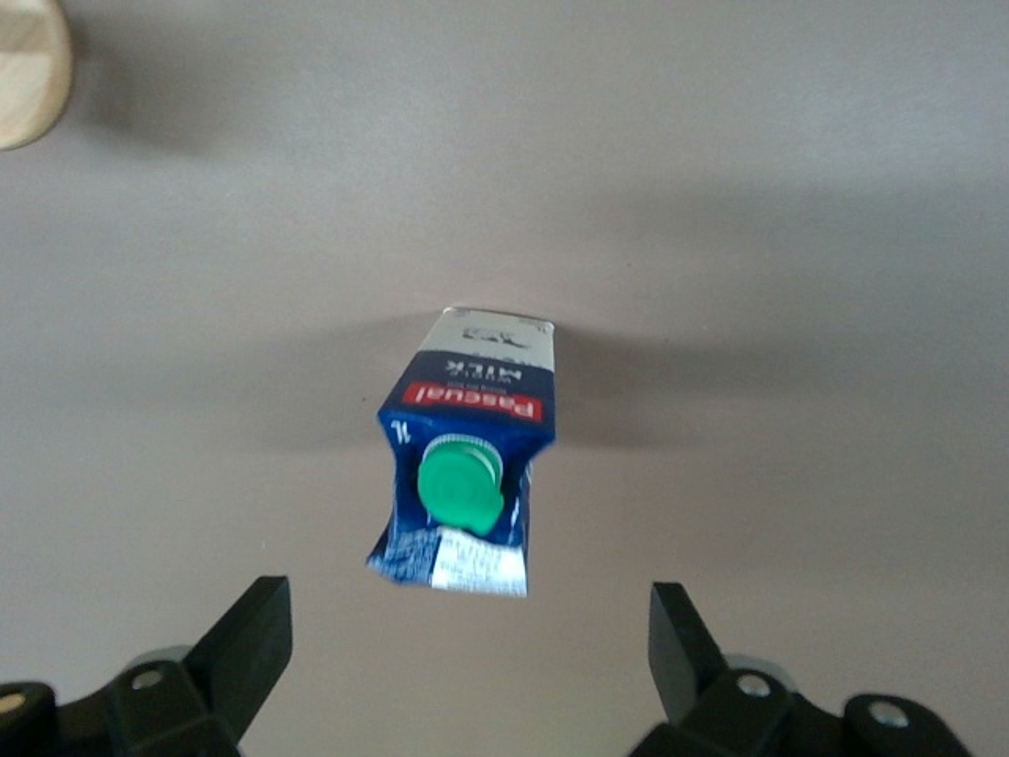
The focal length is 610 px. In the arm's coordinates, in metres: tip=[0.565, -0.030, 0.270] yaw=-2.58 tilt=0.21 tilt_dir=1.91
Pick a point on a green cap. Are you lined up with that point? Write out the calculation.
Green cap: pixel (461, 466)
Where the gripper would land: (490, 496)
Offset right in the picture ≈ -0.010 m
Offset up in the picture ≈ 0.012 m
Picture right, in the arm's axes = (cos(yaw), sin(yaw)) = (cos(-2.58), sin(-2.58)) = (-0.846, -0.533)
Picture up, in the arm's axes = (-sin(yaw), cos(yaw)) = (0.533, -0.846)
Move = offset right * picture right + offset up * picture up = -0.010 * (-0.846, -0.533) + 0.012 * (0.533, -0.846) = (0.015, -0.005) m
Goal = tip + move = (0.565, -0.030) + (0.015, -0.005) = (0.580, -0.035) m
Distance to move = sqrt(0.015^2 + (-0.005)^2) = 0.016 m
Lined up (within 0.02 m)? 0.016 < 0.02, so yes
